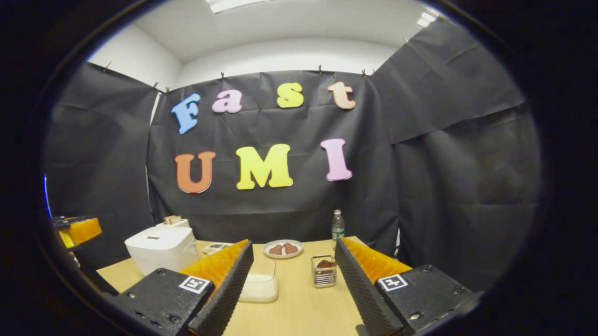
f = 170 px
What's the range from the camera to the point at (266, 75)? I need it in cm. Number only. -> 113.5
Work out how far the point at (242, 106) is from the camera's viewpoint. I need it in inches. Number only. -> 43.1
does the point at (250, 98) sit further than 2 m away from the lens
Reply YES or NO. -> NO.
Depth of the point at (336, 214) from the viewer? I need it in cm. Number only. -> 73.1
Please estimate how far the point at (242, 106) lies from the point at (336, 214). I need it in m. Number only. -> 1.035
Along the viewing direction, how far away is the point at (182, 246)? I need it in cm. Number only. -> 40.0
